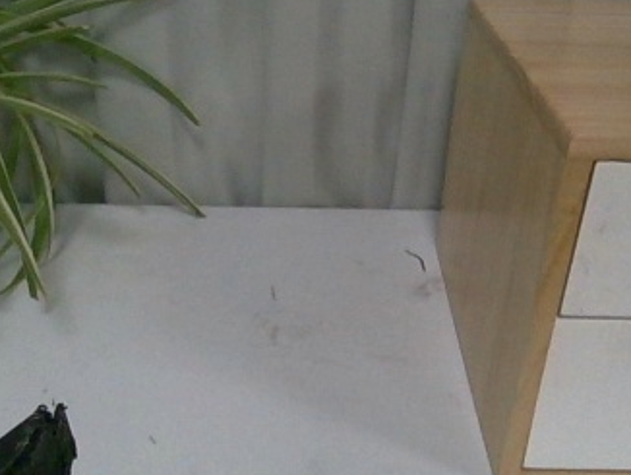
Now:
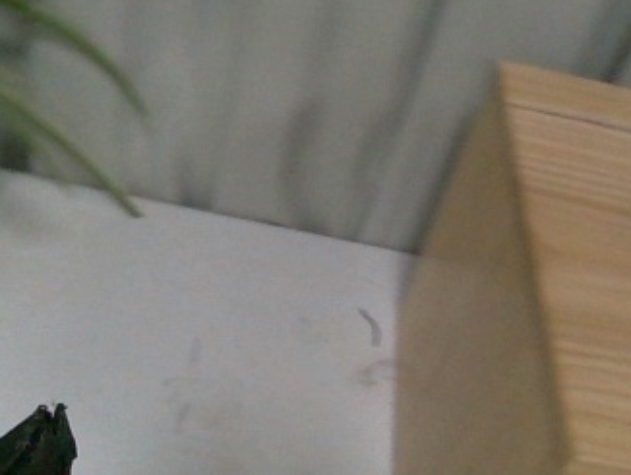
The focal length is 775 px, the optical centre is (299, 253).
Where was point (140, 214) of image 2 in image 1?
[202, 214]
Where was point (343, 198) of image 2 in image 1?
[371, 167]
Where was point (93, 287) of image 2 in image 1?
[178, 266]
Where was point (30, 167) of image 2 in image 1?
[104, 197]
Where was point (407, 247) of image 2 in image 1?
[432, 204]
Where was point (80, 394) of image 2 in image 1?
[187, 333]
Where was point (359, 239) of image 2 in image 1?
[391, 206]
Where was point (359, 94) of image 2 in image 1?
[366, 66]
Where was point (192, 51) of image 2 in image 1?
[227, 60]
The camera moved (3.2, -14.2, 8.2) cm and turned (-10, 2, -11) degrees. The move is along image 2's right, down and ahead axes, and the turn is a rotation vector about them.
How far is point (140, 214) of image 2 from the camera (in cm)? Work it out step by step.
In image 1: (202, 214)
Lens distortion: small
Corrected for the turn = (202, 214) rotated by (10, -2, 11) degrees = (194, 55)
Disparity in y = 55 - 214 = -159 px
Pixels from centre = 55 - 253 = -198 px
Depth = (focal length * move down - pixels from centre * move ahead) / disparity = (775 * (-14.2) - (-198) * 8.2) / (-159) = (-11005 - (-1623.6)) / (-159) = -9381.4 / (-159) = 59.0 cm
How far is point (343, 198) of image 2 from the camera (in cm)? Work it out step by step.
In image 1: (371, 167)
Lens distortion: small
Corrected for the turn = (371, 167) rotated by (10, -2, 11) degrees = (375, 41)
Disparity in y = 41 - 198 = -157 px
Pixels from centre = 41 - 253 = -212 px
Depth = (focal length * move down - pixels from centre * move ahead) / disparity = (775 * (-14.2) - (-212) * 8.2) / (-157) = (-11005 - (-1738.4)) / (-157) = -9266.6 / (-157) = 59.0 cm
